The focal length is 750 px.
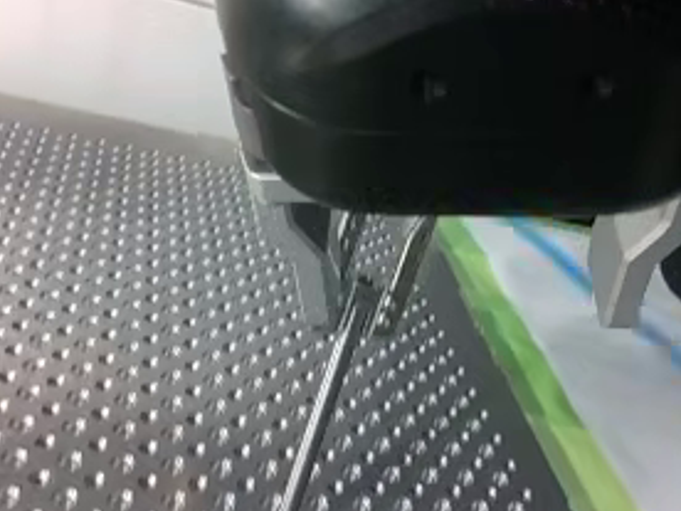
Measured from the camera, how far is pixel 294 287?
488 mm

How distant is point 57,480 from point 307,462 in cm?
10.0

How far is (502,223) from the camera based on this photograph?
0.726 m

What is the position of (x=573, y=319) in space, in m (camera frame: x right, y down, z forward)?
(0.185, 0.051, 0.580)

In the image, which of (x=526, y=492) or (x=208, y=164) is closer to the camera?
(x=526, y=492)

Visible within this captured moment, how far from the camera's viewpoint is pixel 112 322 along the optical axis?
0.404m

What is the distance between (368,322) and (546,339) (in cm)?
30.9

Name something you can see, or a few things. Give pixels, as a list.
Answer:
- wire clip [408, 262]

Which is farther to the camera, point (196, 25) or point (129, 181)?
point (196, 25)

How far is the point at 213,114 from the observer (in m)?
1.151

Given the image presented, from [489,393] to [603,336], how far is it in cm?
18.2

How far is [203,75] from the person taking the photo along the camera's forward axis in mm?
1124

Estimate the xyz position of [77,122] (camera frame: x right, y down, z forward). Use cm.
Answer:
(-21.2, -10.8, 63.8)

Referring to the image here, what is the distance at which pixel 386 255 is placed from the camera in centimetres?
57.4

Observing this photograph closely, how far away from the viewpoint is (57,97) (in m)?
1.098

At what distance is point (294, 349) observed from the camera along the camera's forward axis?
427 millimetres

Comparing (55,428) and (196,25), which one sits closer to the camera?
(55,428)

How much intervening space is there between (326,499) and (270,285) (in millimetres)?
185
